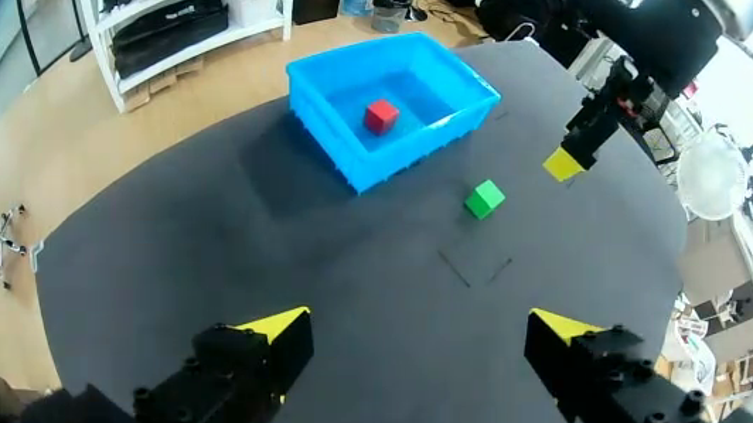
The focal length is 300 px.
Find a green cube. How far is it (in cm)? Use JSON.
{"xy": [486, 200], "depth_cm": 32.9}
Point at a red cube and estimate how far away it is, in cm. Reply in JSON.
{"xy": [380, 113], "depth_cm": 34.0}
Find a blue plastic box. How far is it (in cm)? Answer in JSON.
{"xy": [323, 126], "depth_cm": 29.7}
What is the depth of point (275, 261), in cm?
25.6
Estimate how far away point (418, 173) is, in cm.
35.6
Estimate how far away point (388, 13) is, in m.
1.681
